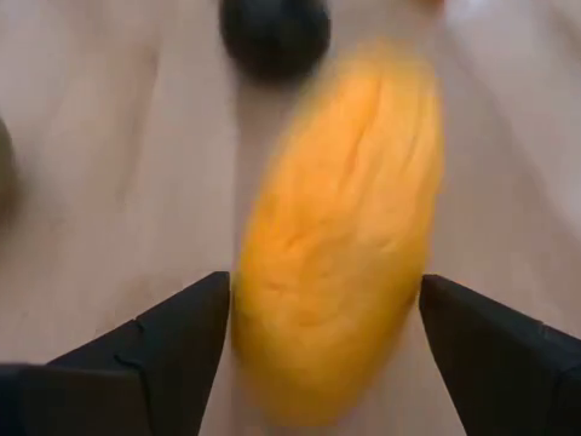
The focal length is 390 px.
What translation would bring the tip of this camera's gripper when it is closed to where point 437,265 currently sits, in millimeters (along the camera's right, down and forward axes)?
(46, -1, 44)

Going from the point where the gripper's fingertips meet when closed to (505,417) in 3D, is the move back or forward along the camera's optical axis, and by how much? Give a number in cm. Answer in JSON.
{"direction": "back", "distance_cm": 3.9}

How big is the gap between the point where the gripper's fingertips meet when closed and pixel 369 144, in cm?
4.2

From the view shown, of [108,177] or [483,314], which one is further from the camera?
[108,177]

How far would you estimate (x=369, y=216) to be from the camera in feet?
0.339

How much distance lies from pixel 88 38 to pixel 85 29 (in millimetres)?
11

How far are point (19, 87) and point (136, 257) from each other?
0.140 meters

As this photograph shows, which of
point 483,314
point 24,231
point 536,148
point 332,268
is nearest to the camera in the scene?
point 483,314

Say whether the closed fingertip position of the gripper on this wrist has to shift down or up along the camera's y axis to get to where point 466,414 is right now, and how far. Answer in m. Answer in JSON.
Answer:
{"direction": "down", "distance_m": 0.023}

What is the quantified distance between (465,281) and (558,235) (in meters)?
0.050

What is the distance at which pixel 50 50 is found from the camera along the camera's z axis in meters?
0.240

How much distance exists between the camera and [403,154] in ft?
0.370

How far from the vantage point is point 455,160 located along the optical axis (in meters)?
0.187

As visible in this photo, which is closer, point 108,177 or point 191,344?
point 191,344

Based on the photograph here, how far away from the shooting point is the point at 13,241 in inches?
6.25

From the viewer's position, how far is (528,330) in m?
0.071

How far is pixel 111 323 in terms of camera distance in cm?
13.8

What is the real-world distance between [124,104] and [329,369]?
0.586 ft

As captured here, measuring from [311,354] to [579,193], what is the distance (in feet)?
0.512

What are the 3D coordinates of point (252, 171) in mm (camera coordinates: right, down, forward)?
(-17, -21, 182)

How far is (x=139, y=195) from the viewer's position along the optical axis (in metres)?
0.173

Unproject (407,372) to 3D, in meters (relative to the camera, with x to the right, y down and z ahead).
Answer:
(0.039, 0.051, 0.129)

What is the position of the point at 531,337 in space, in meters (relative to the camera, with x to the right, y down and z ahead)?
(0.043, 0.021, 0.068)

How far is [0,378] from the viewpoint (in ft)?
0.115

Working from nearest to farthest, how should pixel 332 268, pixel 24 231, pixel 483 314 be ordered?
pixel 483 314
pixel 332 268
pixel 24 231

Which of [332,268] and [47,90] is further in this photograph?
[47,90]

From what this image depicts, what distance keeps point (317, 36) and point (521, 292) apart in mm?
148
